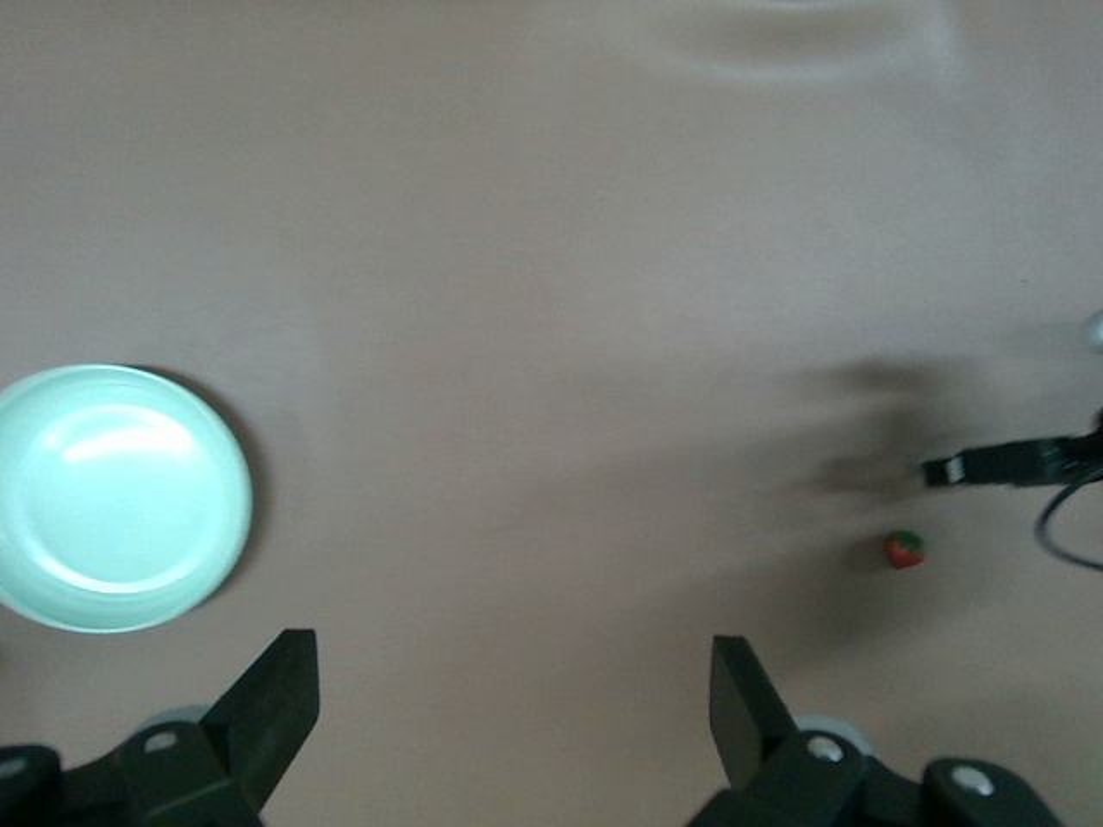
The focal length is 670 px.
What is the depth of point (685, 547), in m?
0.58
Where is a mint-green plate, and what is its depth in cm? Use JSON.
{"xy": [124, 478], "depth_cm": 50.4}
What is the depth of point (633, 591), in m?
0.57
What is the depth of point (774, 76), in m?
0.57
